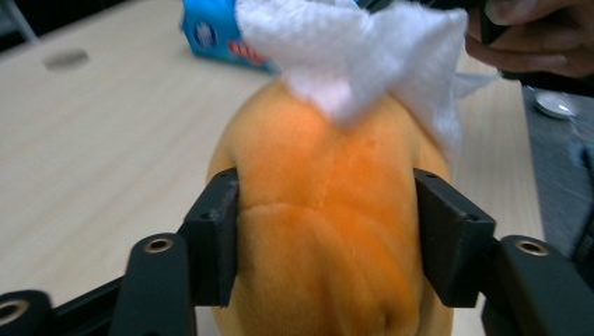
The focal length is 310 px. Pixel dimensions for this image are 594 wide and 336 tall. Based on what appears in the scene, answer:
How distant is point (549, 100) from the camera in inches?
54.06

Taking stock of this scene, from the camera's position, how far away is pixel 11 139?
273 millimetres

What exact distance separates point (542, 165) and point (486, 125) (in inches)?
44.38

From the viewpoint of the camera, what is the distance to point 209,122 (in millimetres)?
286

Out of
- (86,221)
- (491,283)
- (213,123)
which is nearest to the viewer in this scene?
(491,283)

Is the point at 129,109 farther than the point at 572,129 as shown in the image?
No

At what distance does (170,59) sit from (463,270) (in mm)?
394

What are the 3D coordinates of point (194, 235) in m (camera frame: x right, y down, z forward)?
(-0.023, 0.015, 0.069)

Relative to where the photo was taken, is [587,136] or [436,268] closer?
[436,268]

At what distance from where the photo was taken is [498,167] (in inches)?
9.48

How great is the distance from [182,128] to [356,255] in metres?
0.243

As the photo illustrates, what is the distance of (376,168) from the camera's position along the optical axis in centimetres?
8.5

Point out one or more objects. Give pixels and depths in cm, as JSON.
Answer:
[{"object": "orange soft toy", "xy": [329, 210], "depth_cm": 8.1}]

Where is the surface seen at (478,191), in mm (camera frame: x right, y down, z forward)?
(135, 17, 224)

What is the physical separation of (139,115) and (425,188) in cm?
28.7

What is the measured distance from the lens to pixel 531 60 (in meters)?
0.170

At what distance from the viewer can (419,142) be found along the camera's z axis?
106 millimetres

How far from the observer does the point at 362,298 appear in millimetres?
75
